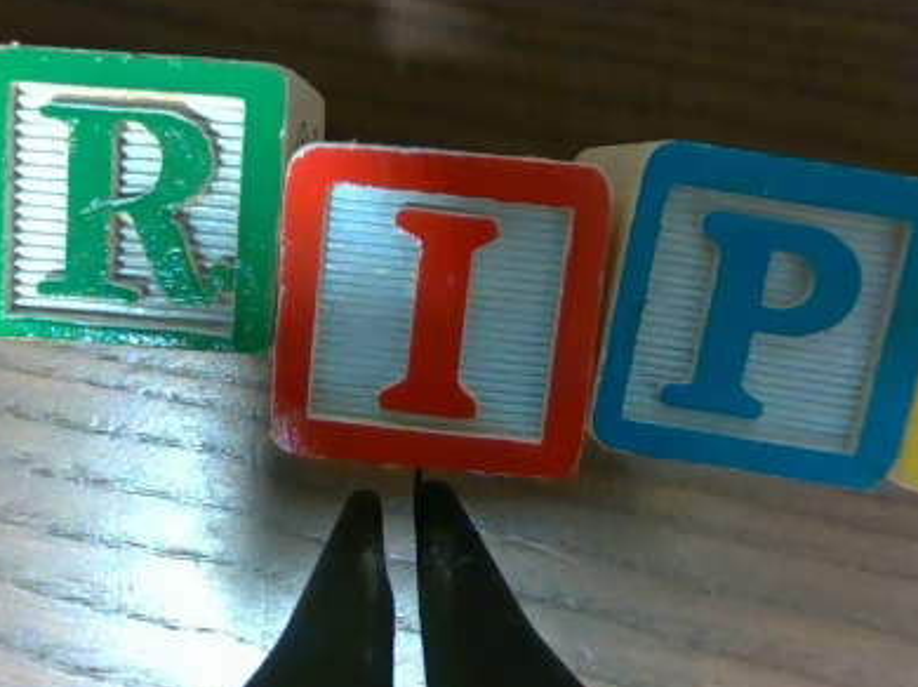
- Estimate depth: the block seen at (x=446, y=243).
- It's 6.9 cm away.
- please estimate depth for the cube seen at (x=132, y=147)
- Looks like 7.0 cm.
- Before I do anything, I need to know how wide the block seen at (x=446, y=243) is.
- Around 2.9 cm, I'd say.
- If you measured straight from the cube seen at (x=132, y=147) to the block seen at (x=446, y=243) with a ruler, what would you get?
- I get 3.0 cm.
